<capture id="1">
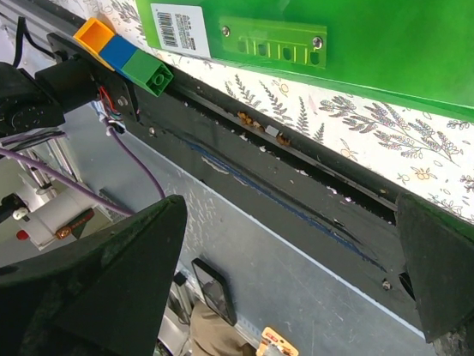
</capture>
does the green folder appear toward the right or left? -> right
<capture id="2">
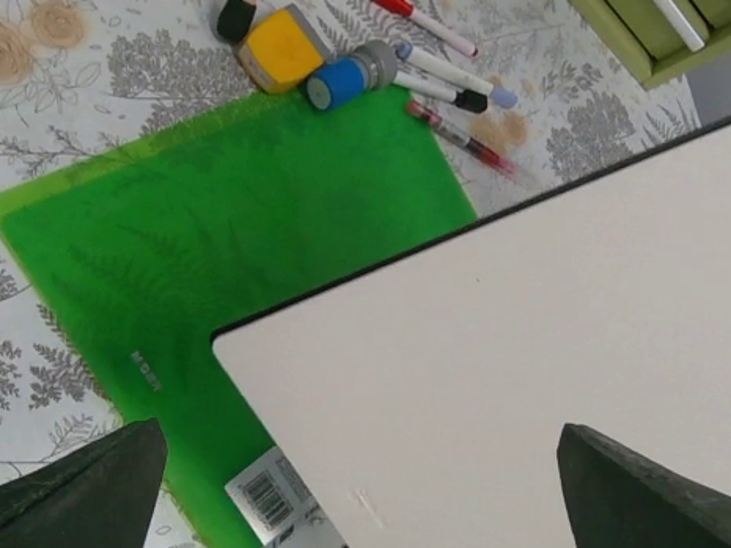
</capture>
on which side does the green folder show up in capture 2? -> left
